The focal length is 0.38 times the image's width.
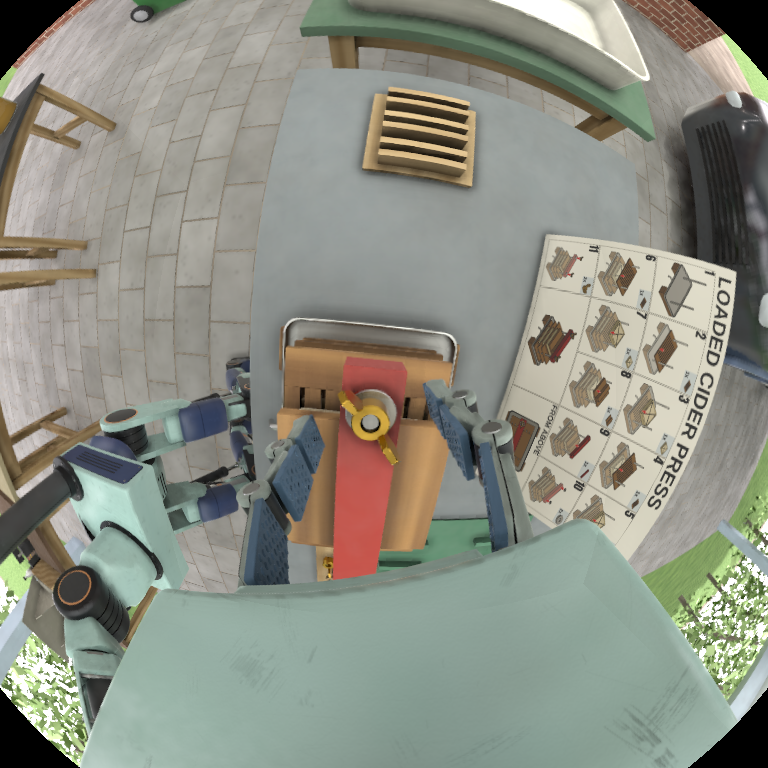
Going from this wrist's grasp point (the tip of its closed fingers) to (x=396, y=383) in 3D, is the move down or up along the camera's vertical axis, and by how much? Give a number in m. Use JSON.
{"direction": "up", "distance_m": 0.026}

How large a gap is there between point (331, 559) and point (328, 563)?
0.44 inches

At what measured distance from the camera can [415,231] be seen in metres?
0.376

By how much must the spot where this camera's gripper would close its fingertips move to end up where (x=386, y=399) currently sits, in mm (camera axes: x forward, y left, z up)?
(23, -8, 16)

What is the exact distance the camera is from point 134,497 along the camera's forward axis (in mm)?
309

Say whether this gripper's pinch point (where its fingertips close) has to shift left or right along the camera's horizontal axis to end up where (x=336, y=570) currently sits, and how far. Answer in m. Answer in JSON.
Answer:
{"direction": "left", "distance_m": 0.039}

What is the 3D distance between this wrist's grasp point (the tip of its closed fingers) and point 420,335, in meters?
0.229

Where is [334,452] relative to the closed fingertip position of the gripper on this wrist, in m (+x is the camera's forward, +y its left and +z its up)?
(0.101, 0.040, -0.038)

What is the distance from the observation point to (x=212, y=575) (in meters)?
1.541

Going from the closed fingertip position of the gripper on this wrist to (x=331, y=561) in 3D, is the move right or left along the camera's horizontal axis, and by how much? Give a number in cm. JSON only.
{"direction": "left", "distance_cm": 9.9}

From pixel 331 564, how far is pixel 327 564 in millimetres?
17

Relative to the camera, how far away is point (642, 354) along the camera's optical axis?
0.881 feet

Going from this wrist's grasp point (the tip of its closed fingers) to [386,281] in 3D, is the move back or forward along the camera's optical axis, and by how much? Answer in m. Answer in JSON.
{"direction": "forward", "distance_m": 0.226}

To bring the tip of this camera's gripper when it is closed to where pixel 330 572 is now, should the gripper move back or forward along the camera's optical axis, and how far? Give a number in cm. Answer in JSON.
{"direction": "forward", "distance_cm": 34.0}

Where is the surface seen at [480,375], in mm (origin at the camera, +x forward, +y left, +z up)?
(441, -150, 13)

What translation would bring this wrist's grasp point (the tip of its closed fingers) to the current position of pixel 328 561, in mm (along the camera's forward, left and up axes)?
(342, 104, -329)

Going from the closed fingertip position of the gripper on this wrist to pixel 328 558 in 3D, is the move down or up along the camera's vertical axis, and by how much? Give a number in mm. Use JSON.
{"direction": "down", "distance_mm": 325}

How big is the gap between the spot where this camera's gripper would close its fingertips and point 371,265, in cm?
29.0

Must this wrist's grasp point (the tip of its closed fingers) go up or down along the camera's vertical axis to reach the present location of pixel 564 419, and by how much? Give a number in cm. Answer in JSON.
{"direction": "down", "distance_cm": 2.4}

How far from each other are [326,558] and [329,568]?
3.7cm
